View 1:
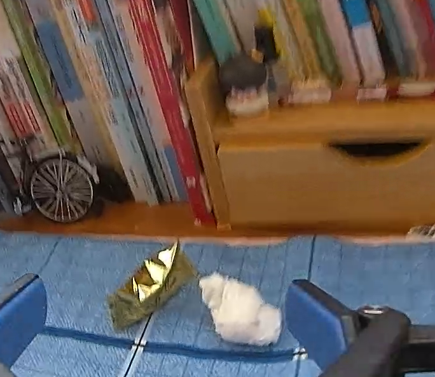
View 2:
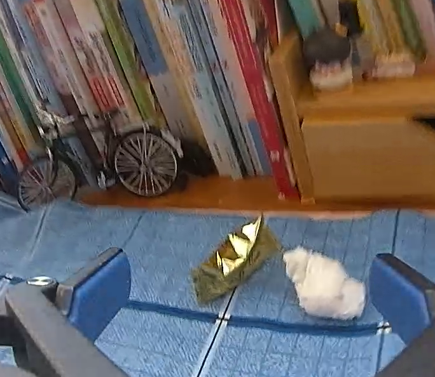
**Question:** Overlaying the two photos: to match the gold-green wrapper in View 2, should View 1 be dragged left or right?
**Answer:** right

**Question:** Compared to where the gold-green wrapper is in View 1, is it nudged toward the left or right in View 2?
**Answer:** right

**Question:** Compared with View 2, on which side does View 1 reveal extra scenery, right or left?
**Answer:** right

